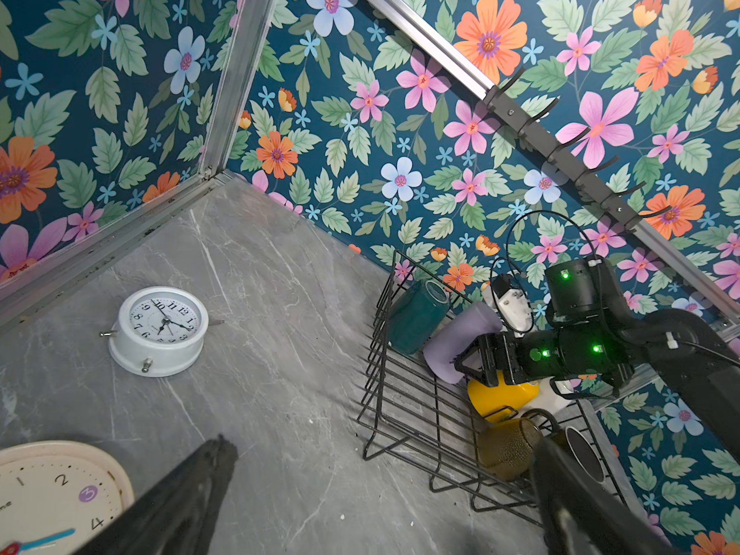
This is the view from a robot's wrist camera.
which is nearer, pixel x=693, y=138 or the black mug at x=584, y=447 The black mug at x=584, y=447 sits closer.
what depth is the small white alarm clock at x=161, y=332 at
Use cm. Roughly 33.3 cm from the viewpoint.
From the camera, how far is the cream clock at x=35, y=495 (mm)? Estimated at 222 mm.
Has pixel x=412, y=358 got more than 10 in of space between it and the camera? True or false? True
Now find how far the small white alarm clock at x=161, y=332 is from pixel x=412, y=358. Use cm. I'd say 39.1 cm.
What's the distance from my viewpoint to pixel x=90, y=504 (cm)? 23.2 cm or so.
